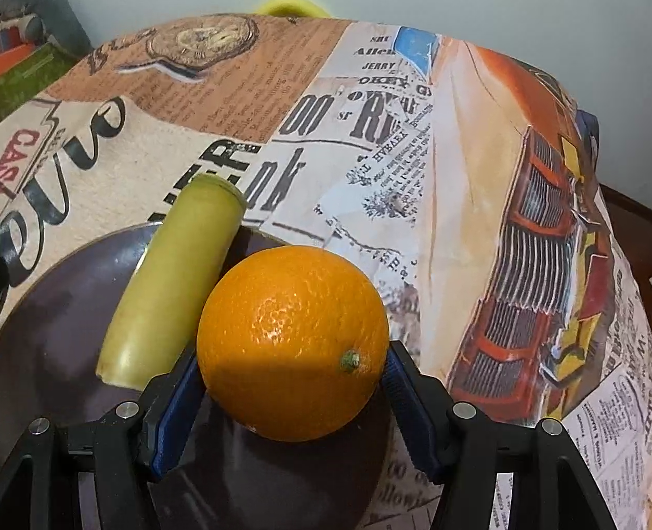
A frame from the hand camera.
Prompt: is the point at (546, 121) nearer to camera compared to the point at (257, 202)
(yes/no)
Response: no

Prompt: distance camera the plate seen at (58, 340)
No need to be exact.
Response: 0.12 m

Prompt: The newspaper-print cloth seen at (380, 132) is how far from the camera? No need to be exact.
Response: 0.21 m

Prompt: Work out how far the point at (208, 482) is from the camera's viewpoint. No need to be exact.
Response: 0.10 m

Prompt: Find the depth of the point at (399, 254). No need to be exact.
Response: 0.17 m

